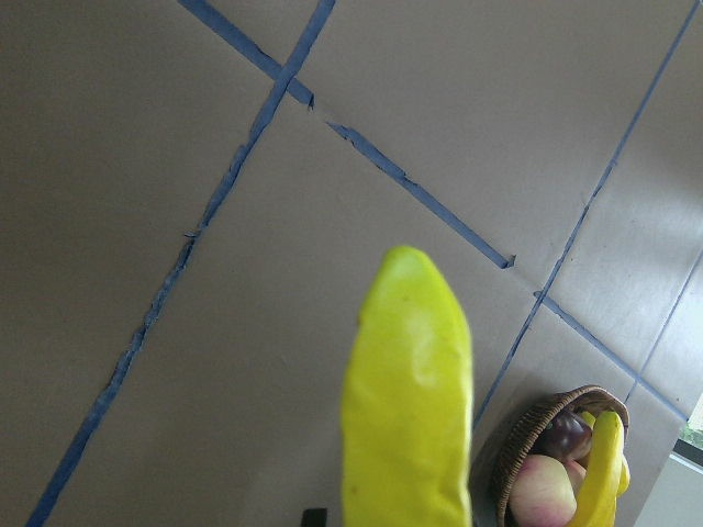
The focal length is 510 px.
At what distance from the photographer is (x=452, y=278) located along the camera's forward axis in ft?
1.533

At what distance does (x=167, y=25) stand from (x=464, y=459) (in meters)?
0.255

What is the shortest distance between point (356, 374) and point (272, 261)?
14.9cm

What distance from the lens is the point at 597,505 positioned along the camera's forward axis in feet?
1.883

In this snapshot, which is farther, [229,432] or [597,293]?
[597,293]

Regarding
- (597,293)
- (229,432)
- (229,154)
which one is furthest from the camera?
(597,293)

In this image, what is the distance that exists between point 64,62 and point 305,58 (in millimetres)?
135

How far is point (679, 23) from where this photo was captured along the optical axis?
580 millimetres

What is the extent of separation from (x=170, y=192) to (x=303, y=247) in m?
0.100

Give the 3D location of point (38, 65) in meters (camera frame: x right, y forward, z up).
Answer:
(-0.146, 0.237, 0.094)

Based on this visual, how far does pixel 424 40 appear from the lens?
0.368 metres

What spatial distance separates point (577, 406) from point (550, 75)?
1.380ft

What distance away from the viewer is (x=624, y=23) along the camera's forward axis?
1.687 ft

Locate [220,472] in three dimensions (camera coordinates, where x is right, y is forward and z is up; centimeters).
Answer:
(-9.6, 37.1, -15.0)

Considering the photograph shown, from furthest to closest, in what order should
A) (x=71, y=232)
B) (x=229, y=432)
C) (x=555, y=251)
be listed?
(x=555, y=251) → (x=229, y=432) → (x=71, y=232)

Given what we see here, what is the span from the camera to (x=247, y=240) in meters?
0.330

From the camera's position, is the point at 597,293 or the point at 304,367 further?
the point at 597,293

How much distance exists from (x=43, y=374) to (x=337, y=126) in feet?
0.757

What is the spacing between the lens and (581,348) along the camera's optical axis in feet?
2.211

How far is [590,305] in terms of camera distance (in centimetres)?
65.2

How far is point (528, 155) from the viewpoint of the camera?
48.2 centimetres

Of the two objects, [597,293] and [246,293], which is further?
[597,293]

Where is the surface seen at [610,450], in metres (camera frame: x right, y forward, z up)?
(0.302, 0.597, -0.216)
